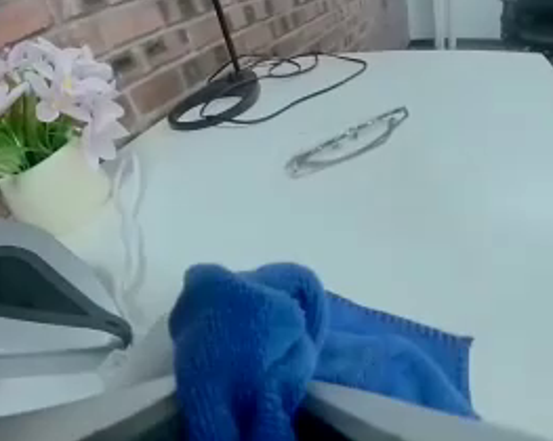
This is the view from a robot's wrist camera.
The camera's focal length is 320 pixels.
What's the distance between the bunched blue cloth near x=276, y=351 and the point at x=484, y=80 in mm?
467 millimetres
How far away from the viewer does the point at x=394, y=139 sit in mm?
297 millimetres
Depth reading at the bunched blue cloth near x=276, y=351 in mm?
80 millimetres
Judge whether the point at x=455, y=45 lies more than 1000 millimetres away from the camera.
yes
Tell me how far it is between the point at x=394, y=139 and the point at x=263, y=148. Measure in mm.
136 millimetres
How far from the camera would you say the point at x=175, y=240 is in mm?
250 millimetres
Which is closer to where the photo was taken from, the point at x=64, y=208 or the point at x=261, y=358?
the point at x=261, y=358
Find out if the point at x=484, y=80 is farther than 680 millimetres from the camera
no
